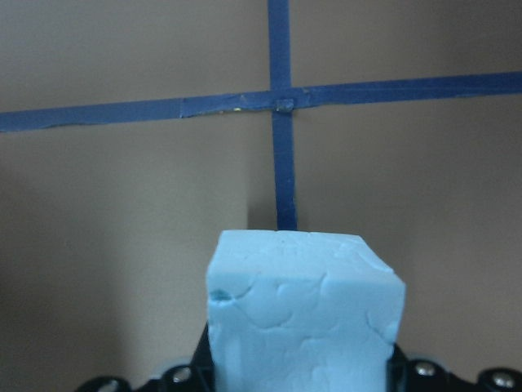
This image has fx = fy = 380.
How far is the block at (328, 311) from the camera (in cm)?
11.2
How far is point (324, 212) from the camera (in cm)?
19.0
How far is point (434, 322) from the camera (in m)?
0.192
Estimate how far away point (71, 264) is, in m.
0.203
